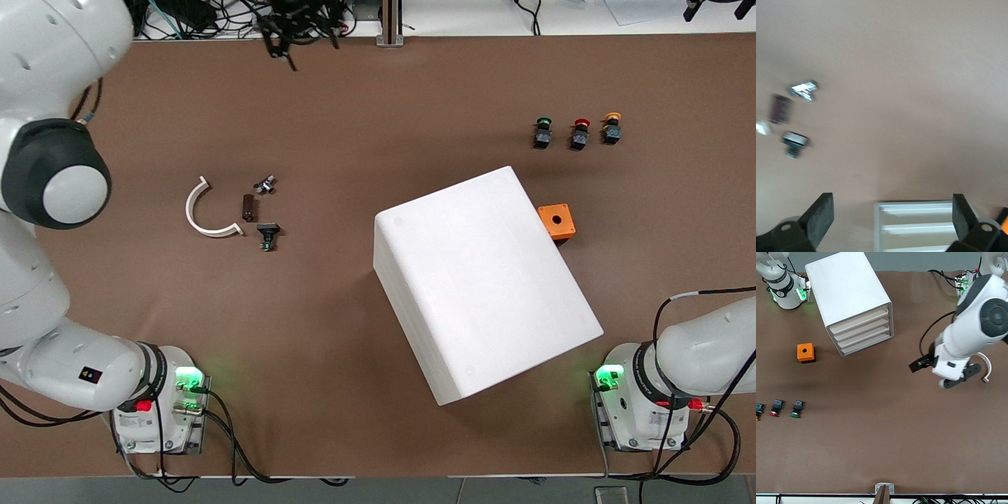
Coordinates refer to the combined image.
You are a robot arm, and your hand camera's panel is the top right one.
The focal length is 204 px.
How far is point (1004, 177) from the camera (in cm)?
61.5
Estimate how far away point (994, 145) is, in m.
0.567
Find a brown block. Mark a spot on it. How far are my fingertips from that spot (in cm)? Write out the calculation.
Where the fingertips would meet: pixel (893, 205), depth ≈ 16.4 cm
Brown block: pixel (780, 108), depth ≈ 45.0 cm
Ahead = object depth − fingertip depth = 45.0 − 16.4 = 28.6 cm
Right of the fingertips ≈ -26.9 cm
Down from the fingertips ≈ -10.6 cm
Distance = √(ahead² + right² + down²) = √(28.6² + (-26.9)² + (-10.6)²) = 40.7 cm
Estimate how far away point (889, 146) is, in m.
0.537
